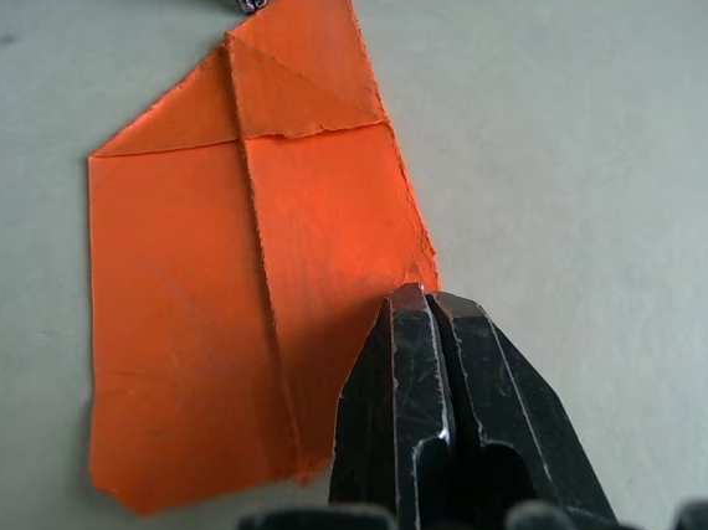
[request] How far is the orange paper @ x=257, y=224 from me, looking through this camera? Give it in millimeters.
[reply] ~111 mm.
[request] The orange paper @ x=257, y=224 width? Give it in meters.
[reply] ~0.075 m.
